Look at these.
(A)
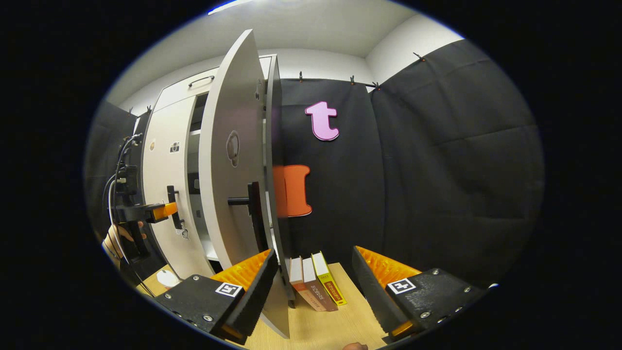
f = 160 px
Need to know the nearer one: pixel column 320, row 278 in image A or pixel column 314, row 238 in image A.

Pixel column 320, row 278 in image A is in front.

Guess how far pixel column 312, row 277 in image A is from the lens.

I'd say 175 millimetres.

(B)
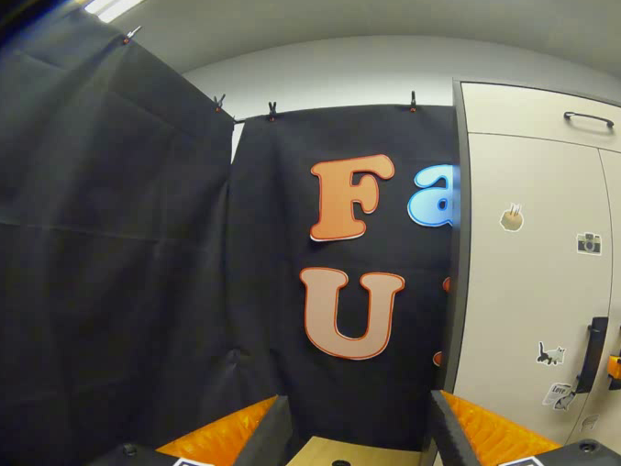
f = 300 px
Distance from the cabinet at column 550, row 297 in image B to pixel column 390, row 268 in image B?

That's roughly 576 millimetres.

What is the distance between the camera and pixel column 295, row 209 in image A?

Somewhere near 392 millimetres.

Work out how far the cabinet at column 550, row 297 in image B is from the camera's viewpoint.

333 millimetres, roughly.

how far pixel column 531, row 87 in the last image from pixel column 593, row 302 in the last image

Around 479 millimetres, point to point.

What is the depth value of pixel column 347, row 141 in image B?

That's 1074 millimetres.

